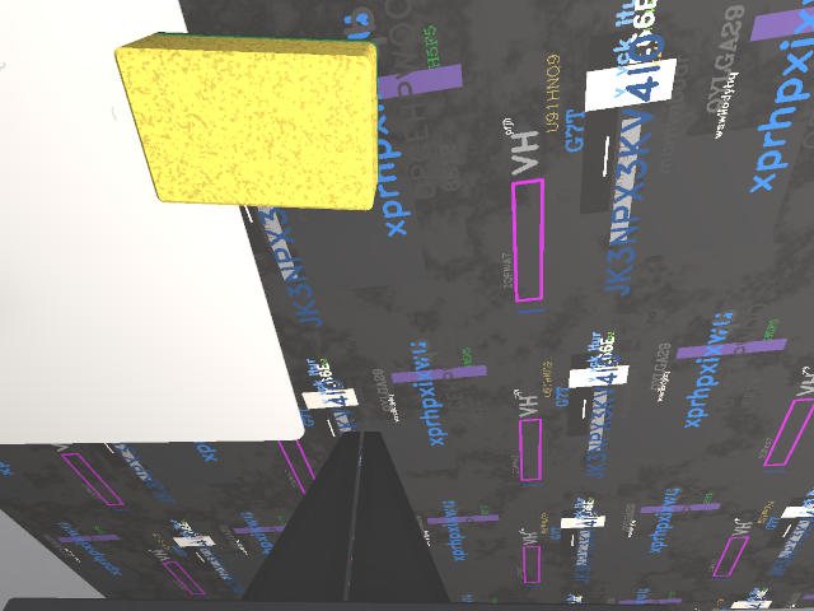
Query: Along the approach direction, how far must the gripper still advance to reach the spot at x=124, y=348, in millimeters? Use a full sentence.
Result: Along where the gripper points, the separation between its tips and the spot at x=124, y=348 is 150 mm.
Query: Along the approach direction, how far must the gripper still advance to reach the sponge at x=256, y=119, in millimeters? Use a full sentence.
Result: Along where the gripper points, the separation between its tips and the sponge at x=256, y=119 is 109 mm.
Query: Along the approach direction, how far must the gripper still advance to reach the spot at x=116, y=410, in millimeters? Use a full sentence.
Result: Along where the gripper points, the separation between its tips and the spot at x=116, y=410 is 151 mm.
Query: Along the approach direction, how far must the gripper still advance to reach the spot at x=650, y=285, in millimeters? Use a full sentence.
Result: Along where the gripper points, the separation between its tips and the spot at x=650, y=285 is 141 mm.
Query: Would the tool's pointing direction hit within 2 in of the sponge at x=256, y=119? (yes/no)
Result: No.
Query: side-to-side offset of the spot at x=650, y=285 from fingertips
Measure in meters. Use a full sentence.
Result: The left/right displacement of the spot at x=650, y=285 relative to the tool tip is 0.147 m right.
